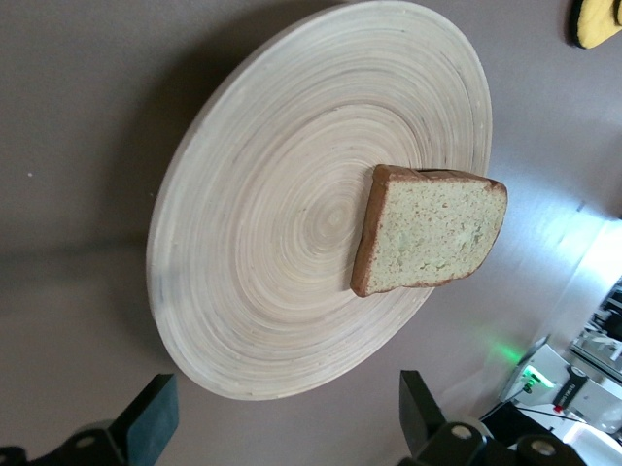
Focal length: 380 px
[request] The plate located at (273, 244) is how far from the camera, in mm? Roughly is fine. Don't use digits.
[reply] Two hundred seventy millimetres.
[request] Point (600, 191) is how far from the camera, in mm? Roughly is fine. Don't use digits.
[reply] Seven hundred fifty-seven millimetres.
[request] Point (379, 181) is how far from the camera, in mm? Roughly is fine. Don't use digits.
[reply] Two hundred ninety-two millimetres.
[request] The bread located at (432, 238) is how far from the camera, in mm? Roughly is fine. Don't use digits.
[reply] Three hundred thirty-one millimetres.
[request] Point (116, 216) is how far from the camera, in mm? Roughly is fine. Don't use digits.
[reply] Two hundred seven millimetres.
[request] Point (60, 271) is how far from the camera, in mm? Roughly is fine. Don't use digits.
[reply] Two hundred two millimetres.
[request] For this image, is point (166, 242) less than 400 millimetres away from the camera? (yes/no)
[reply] Yes.
